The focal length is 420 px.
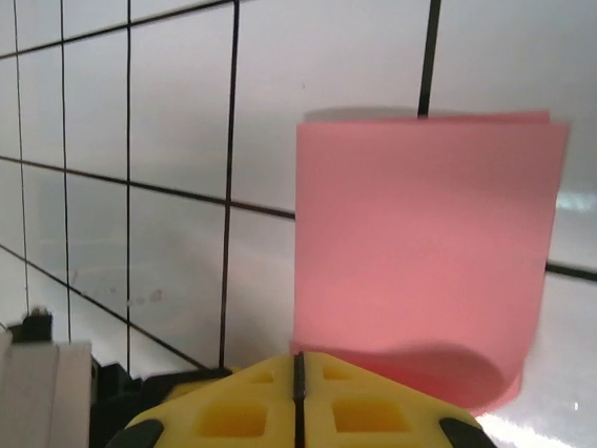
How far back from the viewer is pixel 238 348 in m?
0.223

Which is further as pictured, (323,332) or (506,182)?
(323,332)

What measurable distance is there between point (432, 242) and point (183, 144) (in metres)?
0.151

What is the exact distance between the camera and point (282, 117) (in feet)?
0.618

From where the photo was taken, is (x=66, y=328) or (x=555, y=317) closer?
(x=555, y=317)

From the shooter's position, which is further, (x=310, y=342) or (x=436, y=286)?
(x=310, y=342)

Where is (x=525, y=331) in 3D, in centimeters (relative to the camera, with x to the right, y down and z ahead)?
(7.3, 3.5, 13.4)

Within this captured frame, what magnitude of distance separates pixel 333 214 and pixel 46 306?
1.134ft

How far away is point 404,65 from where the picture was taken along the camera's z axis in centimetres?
15.1

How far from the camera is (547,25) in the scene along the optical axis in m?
0.122

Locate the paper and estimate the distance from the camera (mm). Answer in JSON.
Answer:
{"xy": [428, 250], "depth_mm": 152}

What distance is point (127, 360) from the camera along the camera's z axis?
0.988 feet

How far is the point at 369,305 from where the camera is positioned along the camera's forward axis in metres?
0.169

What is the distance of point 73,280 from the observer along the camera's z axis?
1.141 feet

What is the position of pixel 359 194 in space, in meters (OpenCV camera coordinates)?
(0.025, -0.012, 0.167)

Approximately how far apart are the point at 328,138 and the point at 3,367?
0.136 m

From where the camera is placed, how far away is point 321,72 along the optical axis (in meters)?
0.173

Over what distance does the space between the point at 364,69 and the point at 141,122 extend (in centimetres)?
16.0
